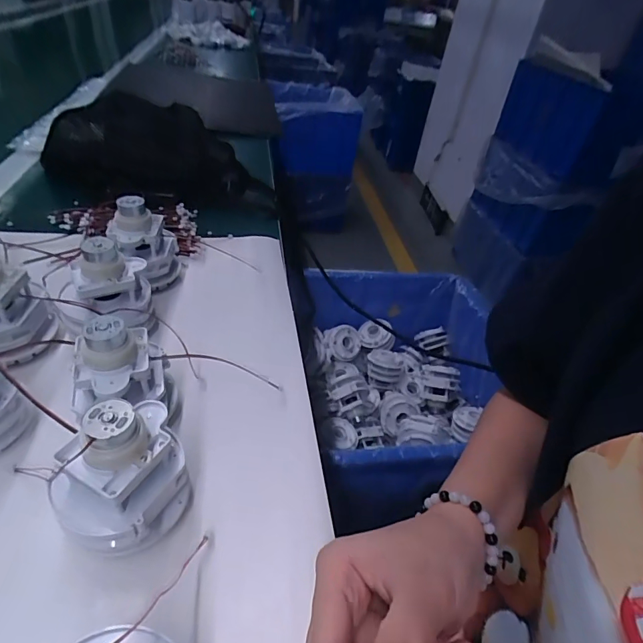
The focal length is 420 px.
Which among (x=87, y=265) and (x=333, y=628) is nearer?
(x=333, y=628)

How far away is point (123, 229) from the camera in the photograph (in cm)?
38.5

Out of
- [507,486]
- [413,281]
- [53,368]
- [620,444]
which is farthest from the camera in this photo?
[413,281]

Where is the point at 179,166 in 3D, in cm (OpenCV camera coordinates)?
(-18.7, -20.4, 55.0)

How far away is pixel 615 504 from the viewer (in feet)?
0.644

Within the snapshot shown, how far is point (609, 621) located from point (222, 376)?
0.888 feet

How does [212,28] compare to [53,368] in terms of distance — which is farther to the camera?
[212,28]

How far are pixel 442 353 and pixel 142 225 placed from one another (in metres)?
0.670

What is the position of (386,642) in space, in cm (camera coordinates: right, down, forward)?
(2.3, 11.6, 15.0)

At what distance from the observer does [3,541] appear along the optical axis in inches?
9.47

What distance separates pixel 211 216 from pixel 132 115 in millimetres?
172

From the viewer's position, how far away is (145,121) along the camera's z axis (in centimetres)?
55.8

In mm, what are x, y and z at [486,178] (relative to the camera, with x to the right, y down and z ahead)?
(796, -693, 2016)

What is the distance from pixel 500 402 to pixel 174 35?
169.3 cm

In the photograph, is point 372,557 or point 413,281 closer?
point 372,557

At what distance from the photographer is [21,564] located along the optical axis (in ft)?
0.765

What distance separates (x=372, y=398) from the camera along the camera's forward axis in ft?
2.561

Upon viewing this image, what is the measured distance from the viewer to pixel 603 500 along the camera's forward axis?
201mm

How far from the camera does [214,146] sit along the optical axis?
53.6 centimetres

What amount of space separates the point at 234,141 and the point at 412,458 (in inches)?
24.69

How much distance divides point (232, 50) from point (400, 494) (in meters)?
1.617

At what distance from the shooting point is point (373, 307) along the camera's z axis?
84.3 centimetres

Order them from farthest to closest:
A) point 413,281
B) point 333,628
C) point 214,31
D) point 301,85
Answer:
point 301,85, point 214,31, point 413,281, point 333,628
